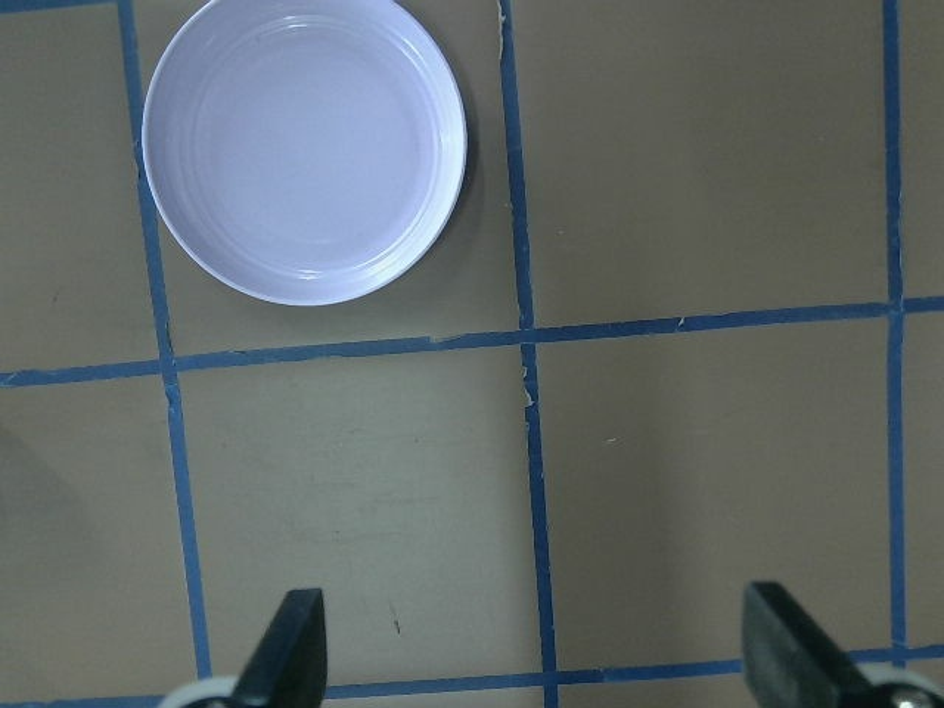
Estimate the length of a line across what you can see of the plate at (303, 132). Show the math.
Physical span ≈ 20.0 cm
Opposite edges: (143, 152), (465, 152)
Apparent span = 465 - 143 = 322 px
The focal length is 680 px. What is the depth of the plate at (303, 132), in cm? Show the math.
Distance = focal length × physical span / apparent span = 680 × 20.0 / 322 = 42.2 cm
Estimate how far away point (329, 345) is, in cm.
45.9
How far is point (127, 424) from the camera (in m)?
0.467
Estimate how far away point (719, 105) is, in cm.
43.8
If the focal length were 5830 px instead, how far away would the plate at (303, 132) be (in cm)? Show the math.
Distance = focal length × physical span / apparent span = 5830 × 20.0 / 322 = 362.1 cm
